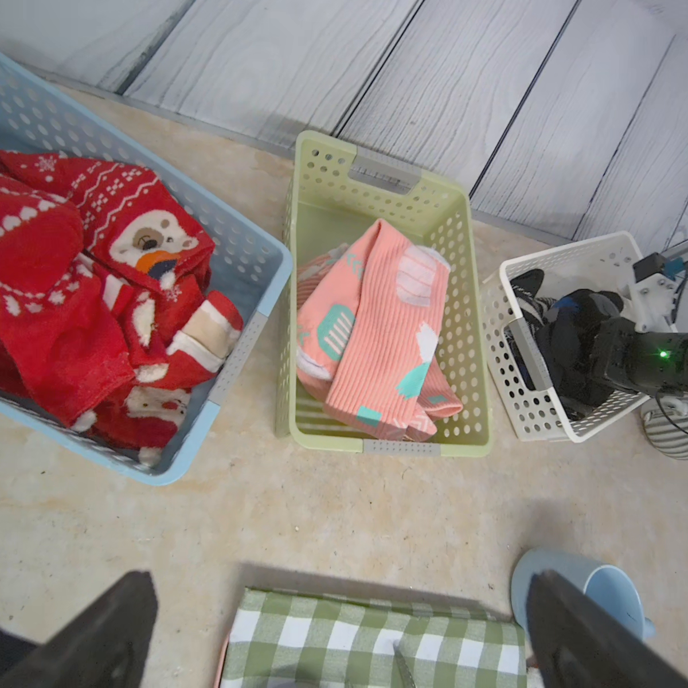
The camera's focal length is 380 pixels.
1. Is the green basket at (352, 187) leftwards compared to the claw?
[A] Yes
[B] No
[B]
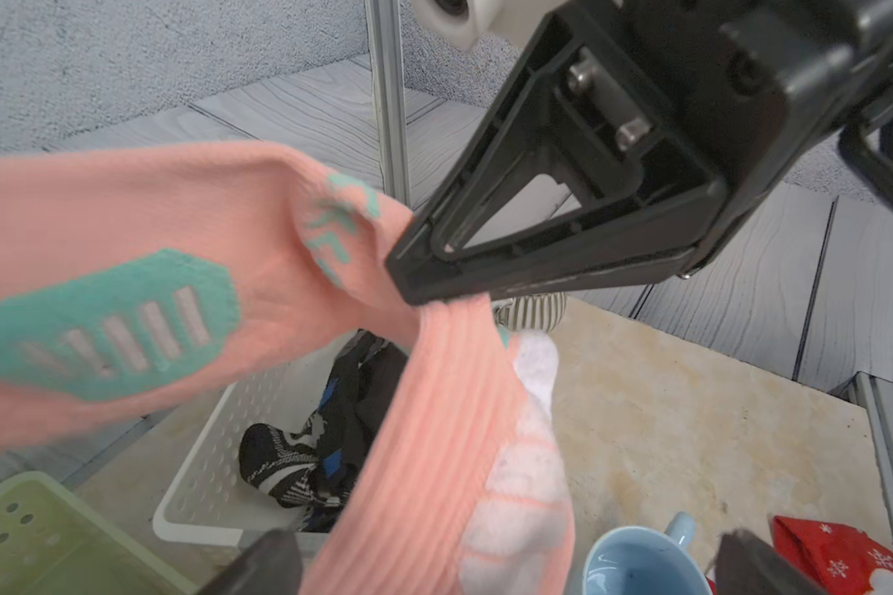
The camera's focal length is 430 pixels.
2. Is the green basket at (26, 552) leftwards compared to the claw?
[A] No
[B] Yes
[B]
